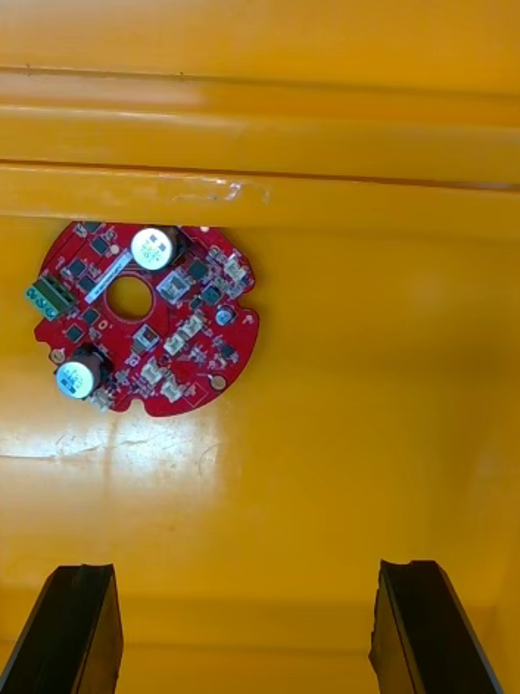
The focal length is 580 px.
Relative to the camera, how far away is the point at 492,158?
0.154 metres

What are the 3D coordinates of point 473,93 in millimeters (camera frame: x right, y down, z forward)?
(78, -92, 205)

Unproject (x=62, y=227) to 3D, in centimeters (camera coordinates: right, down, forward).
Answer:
(-7.8, -4.7, 22.6)

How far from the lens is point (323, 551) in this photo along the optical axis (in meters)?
0.309

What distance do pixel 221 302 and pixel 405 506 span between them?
5.84 inches

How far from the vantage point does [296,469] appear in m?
0.283

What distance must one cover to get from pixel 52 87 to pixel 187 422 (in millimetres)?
152

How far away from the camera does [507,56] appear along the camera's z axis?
199 mm

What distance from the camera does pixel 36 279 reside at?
0.223 m

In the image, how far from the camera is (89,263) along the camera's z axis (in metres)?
0.222

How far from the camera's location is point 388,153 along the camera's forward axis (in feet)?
0.502

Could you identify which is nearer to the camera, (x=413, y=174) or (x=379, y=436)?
(x=413, y=174)

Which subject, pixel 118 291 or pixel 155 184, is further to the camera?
pixel 118 291

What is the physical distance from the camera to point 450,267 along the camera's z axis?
236 mm

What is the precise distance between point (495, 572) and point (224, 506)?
0.499 ft

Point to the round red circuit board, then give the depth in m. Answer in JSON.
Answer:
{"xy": [146, 319], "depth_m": 0.230}

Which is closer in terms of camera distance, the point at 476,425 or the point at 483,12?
the point at 483,12

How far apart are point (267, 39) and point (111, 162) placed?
0.274 feet
